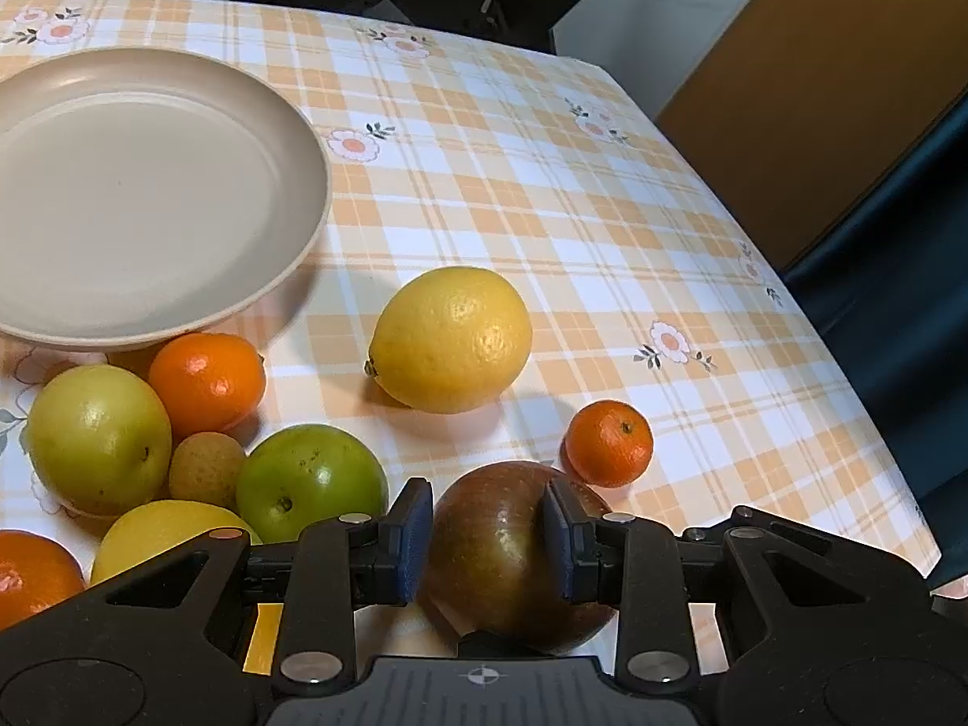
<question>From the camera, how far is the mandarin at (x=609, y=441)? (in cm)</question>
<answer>The mandarin at (x=609, y=441) sits about 23.9cm away.</answer>
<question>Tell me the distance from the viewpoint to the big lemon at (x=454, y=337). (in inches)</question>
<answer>Roughly 8.2in.</answer>
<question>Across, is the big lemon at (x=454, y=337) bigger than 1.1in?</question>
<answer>Yes</answer>
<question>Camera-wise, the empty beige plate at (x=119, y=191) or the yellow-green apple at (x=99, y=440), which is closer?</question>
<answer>Closer: the yellow-green apple</answer>
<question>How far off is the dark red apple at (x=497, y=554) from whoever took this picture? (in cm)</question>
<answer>Around 14.7cm.</answer>
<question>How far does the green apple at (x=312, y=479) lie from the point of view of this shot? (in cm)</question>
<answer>The green apple at (x=312, y=479) sits about 15.9cm away.</answer>
